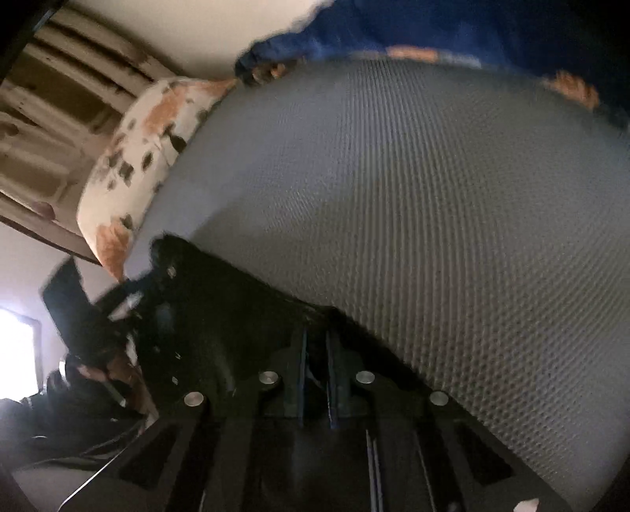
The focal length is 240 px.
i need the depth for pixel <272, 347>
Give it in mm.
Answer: about 157 mm
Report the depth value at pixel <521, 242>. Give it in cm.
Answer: about 11.5 cm
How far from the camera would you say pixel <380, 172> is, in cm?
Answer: about 18.7 cm
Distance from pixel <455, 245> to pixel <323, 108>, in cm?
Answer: about 22.7 cm
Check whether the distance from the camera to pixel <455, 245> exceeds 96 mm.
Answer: yes
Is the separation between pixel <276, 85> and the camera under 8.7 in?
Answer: no
